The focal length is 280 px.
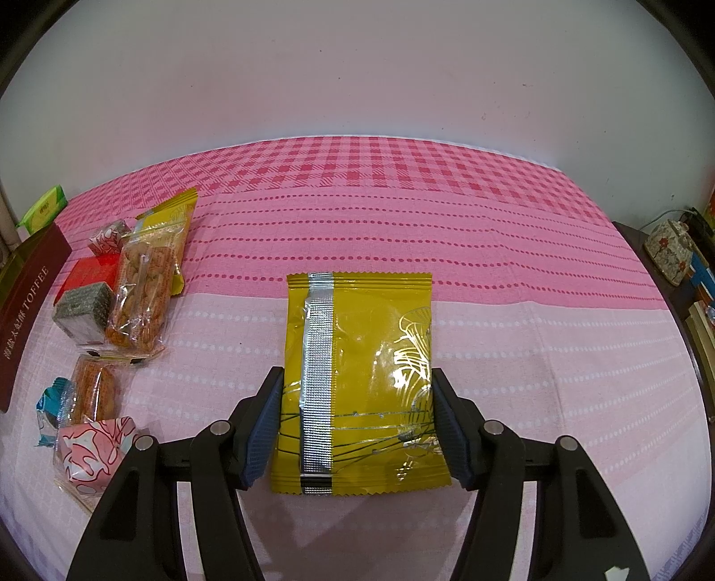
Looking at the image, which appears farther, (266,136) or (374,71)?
(266,136)

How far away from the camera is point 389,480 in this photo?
0.293ft

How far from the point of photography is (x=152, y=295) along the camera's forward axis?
0.132 metres

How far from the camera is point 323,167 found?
262 millimetres

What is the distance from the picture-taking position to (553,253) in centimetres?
18.7

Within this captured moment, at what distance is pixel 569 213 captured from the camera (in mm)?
236

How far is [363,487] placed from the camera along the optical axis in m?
0.088

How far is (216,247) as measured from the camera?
0.183 metres

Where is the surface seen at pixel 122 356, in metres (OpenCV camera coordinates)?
(-0.135, 0.031, 0.115)

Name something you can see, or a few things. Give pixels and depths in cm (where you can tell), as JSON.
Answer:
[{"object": "pink wrapped sweet", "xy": [94, 452]}, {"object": "pink cloth", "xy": [402, 215], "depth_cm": 20.7}, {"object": "yellow foil sachet", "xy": [358, 380], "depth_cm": 10.3}, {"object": "grey foil block", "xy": [83, 309]}]

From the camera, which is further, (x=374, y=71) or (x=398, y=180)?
(x=374, y=71)

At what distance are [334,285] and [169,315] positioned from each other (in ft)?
0.364

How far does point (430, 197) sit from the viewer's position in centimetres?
22.7

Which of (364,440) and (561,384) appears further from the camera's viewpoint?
(561,384)

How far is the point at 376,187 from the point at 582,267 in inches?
7.93

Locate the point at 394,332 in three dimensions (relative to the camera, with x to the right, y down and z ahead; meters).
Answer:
(0.016, 0.012, 0.112)

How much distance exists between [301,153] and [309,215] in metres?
0.144

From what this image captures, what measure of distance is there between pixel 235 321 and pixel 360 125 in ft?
1.070
